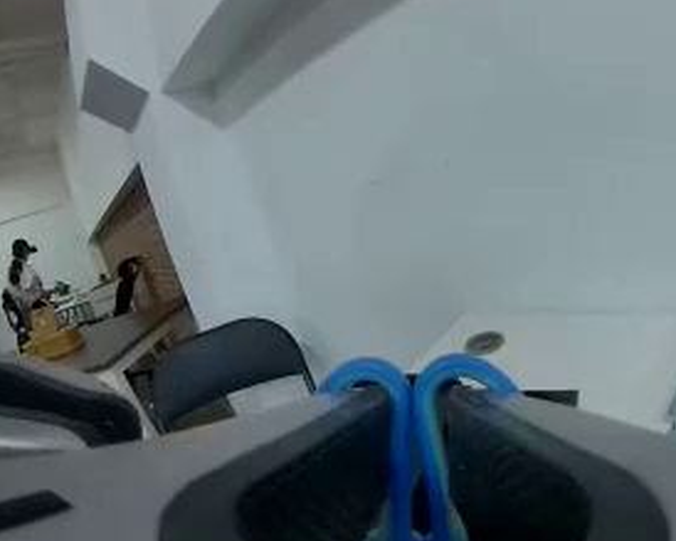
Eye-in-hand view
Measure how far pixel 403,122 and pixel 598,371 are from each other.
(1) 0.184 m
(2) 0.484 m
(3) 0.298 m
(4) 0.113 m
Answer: 2
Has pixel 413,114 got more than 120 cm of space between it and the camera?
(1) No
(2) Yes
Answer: 1
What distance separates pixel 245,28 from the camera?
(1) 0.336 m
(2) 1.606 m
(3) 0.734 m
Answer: 3
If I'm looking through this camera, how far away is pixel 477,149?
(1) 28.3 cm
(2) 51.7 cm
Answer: 2
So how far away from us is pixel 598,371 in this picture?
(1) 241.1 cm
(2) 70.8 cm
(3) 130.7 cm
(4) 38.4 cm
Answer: 4
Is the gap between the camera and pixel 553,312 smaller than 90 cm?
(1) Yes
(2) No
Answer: 1
